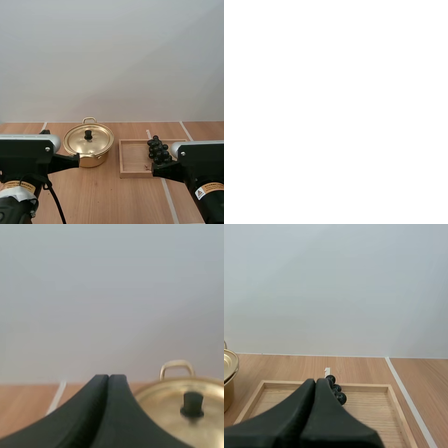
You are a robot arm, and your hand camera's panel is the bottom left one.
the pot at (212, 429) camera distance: 11 inches
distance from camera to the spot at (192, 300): 18 inches
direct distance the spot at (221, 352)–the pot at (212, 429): 10 inches
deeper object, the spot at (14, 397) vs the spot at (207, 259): The spot at (14, 397)
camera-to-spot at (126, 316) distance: 19 inches
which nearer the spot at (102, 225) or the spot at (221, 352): The spot at (102, 225)
